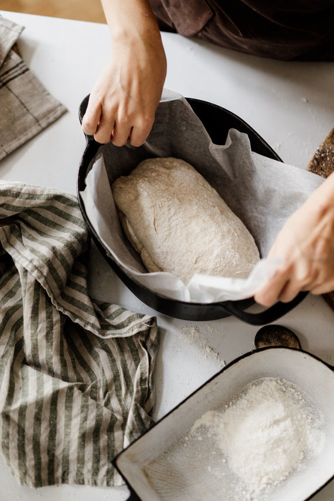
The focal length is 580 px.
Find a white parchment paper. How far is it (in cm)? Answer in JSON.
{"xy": [224, 172], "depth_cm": 85.9}
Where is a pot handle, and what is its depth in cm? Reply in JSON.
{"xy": [265, 313], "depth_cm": 64.9}
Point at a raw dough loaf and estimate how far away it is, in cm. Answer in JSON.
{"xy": [181, 222], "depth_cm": 80.4}
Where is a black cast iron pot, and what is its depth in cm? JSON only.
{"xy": [164, 303], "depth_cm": 71.9}
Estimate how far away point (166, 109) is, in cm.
81.7
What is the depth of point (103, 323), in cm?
80.6
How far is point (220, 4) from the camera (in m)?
0.829
